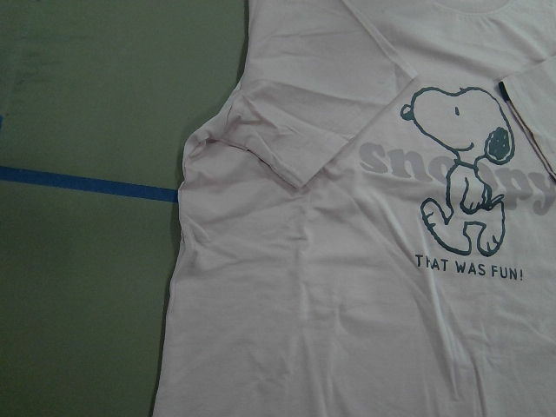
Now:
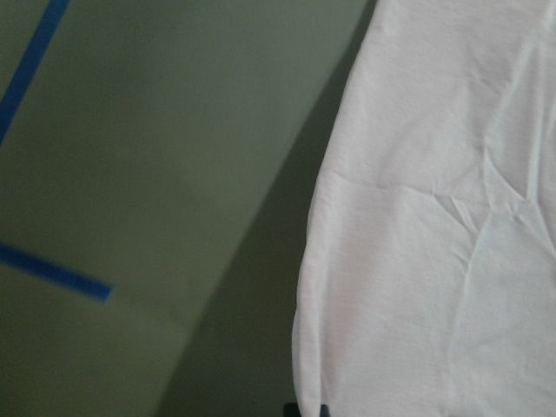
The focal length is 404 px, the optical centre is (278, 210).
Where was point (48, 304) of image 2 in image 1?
out of view
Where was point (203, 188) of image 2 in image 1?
out of view
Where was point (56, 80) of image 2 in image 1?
out of view
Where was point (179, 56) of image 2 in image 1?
out of view
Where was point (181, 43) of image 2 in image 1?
out of view
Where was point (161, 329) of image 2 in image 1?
out of view
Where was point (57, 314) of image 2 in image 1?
out of view
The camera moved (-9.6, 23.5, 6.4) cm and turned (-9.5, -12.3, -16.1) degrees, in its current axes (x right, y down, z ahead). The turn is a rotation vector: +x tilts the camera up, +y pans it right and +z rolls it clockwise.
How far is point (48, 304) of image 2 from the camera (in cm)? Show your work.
In image 1: out of view, so can't triangulate
Depth by eye ≈ 23.0 cm
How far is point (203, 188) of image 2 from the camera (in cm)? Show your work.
In image 1: out of view, so can't triangulate
Depth by eye ≈ 23.4 cm
